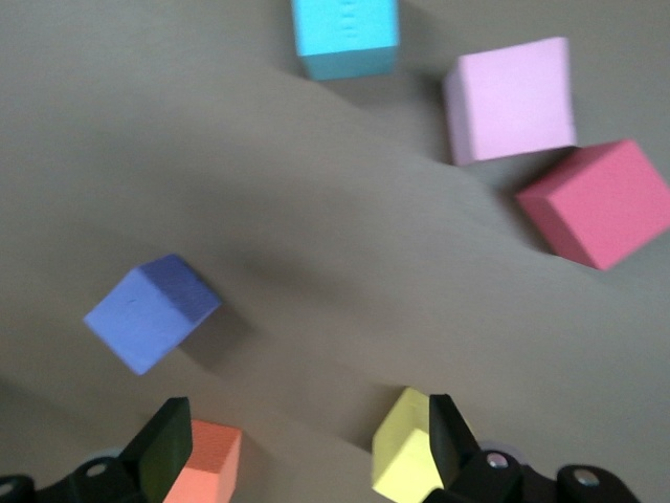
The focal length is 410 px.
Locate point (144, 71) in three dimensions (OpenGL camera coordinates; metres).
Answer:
(-0.149, 0.141, -0.312)

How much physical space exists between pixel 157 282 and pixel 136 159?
0.360ft

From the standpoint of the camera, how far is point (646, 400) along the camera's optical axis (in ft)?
1.062

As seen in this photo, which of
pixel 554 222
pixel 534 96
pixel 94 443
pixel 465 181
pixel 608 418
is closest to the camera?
pixel 534 96

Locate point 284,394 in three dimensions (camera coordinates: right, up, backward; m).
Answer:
(-0.046, -0.121, -0.348)

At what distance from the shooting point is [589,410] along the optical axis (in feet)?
1.078

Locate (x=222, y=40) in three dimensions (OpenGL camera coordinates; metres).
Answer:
(-0.087, 0.161, -0.304)

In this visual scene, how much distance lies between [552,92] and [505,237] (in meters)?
0.110

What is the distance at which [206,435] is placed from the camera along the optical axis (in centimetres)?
34.2

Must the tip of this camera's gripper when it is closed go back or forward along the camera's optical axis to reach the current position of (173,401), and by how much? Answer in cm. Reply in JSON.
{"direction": "back", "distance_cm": 2.2}

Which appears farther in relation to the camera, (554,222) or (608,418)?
(608,418)

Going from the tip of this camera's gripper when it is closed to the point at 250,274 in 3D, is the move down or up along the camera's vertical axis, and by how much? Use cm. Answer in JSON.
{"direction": "up", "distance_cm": 4.3}

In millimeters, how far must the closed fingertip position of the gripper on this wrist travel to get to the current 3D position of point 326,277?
168

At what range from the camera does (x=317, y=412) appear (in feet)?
1.142

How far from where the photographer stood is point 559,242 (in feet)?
0.951

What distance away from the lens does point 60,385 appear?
14.31 inches

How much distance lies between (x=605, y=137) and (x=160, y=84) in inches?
13.32

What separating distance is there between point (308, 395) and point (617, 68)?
1.129 feet

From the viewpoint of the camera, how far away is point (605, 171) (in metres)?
0.248

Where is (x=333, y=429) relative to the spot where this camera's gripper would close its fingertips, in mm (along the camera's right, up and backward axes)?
(7, -93, -186)

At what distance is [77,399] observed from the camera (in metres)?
0.365

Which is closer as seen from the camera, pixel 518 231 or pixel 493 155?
pixel 493 155

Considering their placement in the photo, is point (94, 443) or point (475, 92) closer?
point (475, 92)

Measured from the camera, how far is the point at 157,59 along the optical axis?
309mm

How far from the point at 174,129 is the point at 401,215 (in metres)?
0.191

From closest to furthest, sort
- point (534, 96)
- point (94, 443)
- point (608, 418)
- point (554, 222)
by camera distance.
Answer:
1. point (534, 96)
2. point (554, 222)
3. point (608, 418)
4. point (94, 443)

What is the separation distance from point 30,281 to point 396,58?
357 millimetres
